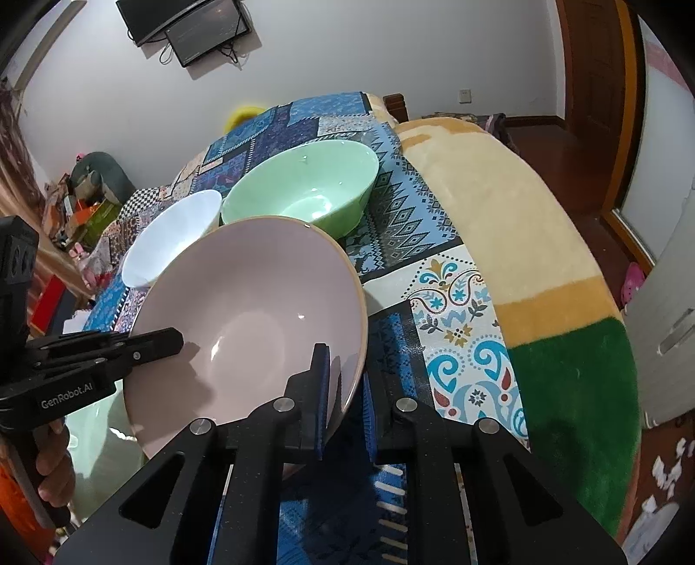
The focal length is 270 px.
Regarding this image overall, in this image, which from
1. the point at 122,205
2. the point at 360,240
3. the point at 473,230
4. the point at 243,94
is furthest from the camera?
the point at 122,205

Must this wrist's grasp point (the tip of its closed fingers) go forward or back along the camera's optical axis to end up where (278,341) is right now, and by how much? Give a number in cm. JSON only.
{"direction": "forward", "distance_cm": 3.9}

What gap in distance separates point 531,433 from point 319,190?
275 mm

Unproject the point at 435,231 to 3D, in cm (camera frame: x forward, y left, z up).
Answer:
(18.4, -7.0, 4.2)

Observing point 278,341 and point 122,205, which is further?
point 122,205

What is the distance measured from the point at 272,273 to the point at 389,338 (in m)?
0.09

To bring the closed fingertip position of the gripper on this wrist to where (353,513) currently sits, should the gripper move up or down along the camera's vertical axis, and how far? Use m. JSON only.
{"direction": "down", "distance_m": 0.072}

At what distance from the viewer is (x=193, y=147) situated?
1.27 metres

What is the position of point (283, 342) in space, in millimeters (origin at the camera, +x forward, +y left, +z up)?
(166, 36, -34)

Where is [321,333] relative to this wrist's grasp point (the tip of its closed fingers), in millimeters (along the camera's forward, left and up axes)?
(20, 11, 12)

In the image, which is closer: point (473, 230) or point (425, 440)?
point (425, 440)

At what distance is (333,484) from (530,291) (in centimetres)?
15.2

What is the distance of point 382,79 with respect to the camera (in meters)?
1.12

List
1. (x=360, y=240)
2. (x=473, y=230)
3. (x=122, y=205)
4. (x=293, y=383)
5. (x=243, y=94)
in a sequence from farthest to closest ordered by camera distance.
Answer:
(x=122, y=205)
(x=243, y=94)
(x=360, y=240)
(x=473, y=230)
(x=293, y=383)

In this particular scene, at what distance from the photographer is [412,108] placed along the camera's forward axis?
1.26 metres

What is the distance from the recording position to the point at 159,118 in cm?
105.7

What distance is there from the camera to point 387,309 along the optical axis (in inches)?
6.39

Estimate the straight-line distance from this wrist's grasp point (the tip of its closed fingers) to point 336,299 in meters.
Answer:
0.03

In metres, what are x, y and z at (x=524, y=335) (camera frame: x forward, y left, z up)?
(0.120, -0.101, -0.025)

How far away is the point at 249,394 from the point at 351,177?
0.20 metres

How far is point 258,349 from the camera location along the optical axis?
17.0 centimetres

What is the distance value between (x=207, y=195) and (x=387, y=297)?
245mm

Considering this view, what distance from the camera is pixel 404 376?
134 millimetres

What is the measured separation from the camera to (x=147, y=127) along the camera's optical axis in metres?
1.07

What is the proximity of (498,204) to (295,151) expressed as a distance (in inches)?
8.30

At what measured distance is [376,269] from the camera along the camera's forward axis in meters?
0.19

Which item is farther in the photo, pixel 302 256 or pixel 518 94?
pixel 518 94
